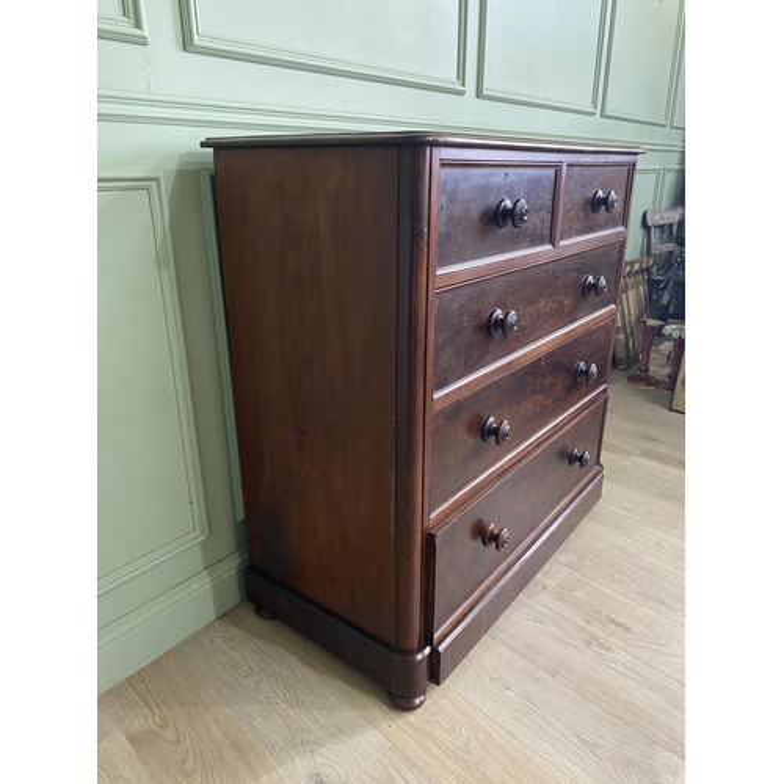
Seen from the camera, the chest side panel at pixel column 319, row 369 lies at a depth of 174 centimetres.
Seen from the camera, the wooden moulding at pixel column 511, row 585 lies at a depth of 209 centimetres.
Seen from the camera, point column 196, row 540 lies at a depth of 202 centimetres.
